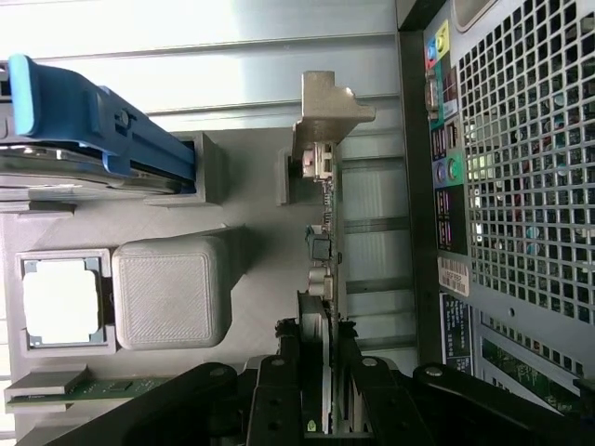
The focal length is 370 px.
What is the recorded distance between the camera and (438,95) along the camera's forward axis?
20.3cm

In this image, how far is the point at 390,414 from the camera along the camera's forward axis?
7.7 centimetres

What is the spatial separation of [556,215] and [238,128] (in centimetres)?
17.9

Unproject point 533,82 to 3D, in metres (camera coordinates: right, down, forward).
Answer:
(0.084, -0.052, 0.129)

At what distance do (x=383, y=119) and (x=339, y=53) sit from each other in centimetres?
5.0

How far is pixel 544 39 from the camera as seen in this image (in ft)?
0.396

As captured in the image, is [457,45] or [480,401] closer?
[480,401]

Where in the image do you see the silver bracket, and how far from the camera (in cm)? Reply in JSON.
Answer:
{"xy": [327, 106], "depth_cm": 11.1}

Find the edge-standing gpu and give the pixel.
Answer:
(325, 245)

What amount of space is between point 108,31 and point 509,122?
238mm

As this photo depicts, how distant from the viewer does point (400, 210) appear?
0.776 feet

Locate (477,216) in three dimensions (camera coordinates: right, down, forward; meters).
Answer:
(0.086, -0.006, 0.174)

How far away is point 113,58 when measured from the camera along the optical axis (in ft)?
0.764

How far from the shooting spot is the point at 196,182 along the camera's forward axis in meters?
0.190

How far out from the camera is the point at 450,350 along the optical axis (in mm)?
225

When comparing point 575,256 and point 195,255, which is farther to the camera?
point 575,256

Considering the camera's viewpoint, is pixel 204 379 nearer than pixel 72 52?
Yes

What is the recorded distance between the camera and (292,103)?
0.234m

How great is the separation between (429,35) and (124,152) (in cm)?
18.3
